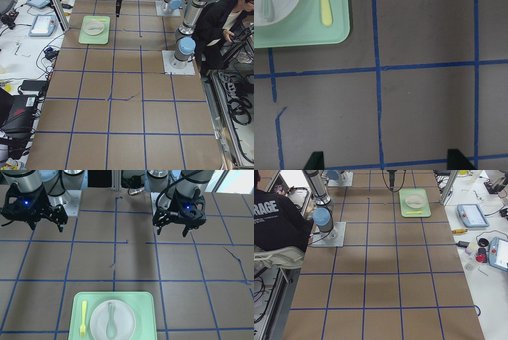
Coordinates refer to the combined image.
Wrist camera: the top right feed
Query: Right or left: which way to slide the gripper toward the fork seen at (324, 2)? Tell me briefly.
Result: It's left for the fork seen at (324, 2).
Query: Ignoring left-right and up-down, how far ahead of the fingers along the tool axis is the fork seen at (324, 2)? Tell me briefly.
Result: Something like 12.3 inches.
